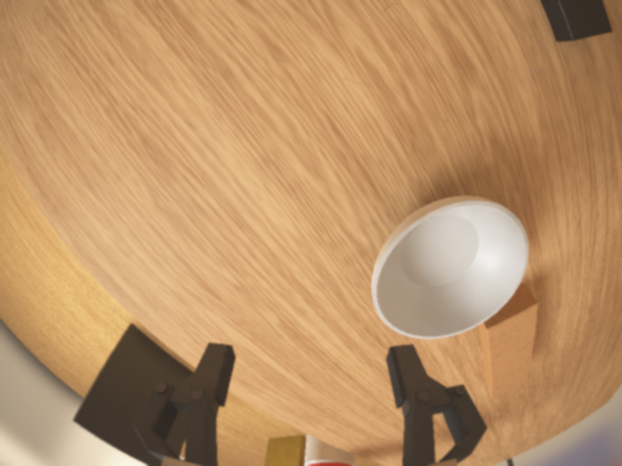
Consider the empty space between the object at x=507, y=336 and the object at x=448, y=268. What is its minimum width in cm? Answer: about 2.1 centimetres
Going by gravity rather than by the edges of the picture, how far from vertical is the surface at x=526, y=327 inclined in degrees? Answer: about 90°
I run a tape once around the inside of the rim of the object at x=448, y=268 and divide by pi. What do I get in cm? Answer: about 8.8 centimetres
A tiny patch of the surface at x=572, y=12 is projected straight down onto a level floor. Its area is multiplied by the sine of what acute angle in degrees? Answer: about 90°
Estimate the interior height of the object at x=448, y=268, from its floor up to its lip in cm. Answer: about 2.8 centimetres
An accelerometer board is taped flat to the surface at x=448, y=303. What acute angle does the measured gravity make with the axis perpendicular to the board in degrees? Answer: about 48°
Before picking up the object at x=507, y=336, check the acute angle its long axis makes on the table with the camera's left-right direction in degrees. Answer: about 60°
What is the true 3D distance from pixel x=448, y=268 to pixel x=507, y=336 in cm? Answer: about 8.1 centimetres
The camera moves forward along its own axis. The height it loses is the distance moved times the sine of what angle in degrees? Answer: about 60°
